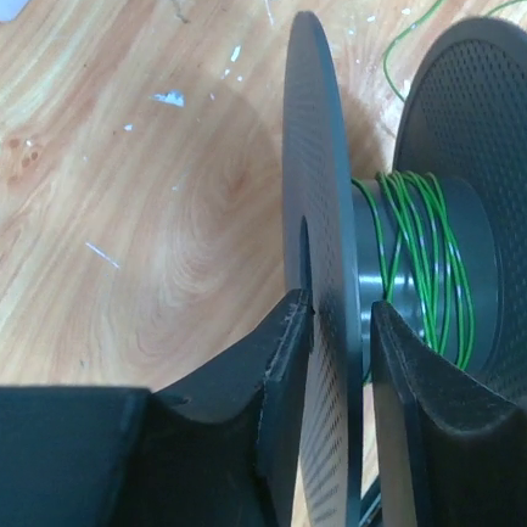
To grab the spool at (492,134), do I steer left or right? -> right
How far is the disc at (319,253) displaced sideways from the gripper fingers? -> left 0.5 centimeters
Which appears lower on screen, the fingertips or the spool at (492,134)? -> the fingertips
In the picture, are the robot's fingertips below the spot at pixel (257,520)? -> no
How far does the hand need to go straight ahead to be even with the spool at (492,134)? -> about 5.4 centimeters
